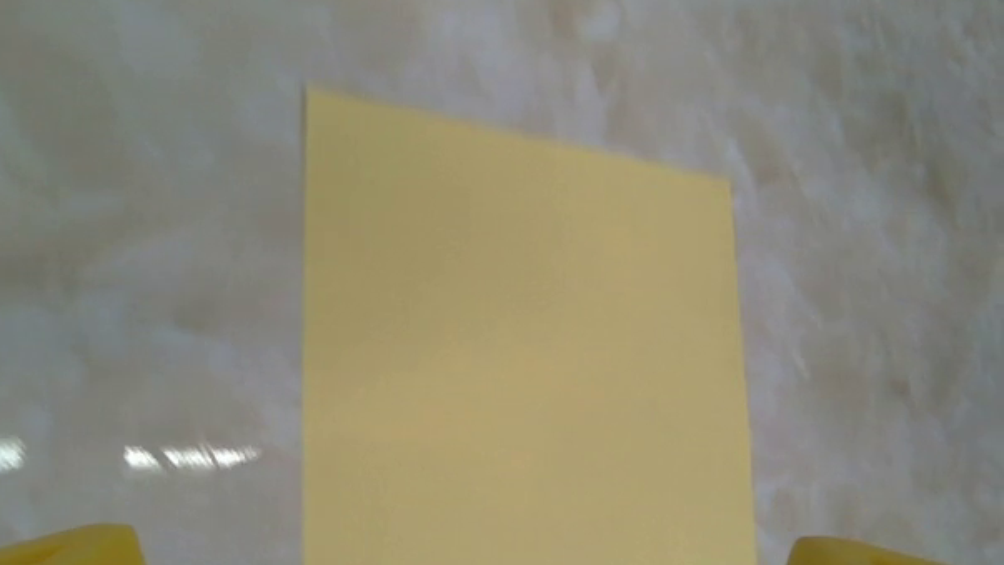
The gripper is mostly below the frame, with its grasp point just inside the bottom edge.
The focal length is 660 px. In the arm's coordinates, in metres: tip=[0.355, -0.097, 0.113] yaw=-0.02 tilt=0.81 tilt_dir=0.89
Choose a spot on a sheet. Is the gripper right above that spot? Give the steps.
Sheet: pixel (521, 419)
Going straight down, the gripper lands at: (266, 496)
Error right in the picture ≈ 0.083 m
Error up in the picture ≈ 0.022 m
Picture right, in the arm's axes = (cos(yaw), sin(yaw)) = (cos(-0.02), sin(-0.02)) = (1.000, -0.020)
Picture up, in the arm's axes = (-sin(yaw), cos(yaw)) = (0.020, 1.000)
Move = error right × picture right + error up × picture up = 0.083 × (1.000, -0.020) + 0.022 × (0.020, 1.000) = (0.083, 0.020) m
New position = tip + move = (0.355, -0.097) + (0.083, 0.020) = (0.438, -0.077) m
Length of the move = √(0.083² + 0.020²) = 0.085 m
Lined up (within 0.02 m)? 0.085 ≥ 0.02, so no
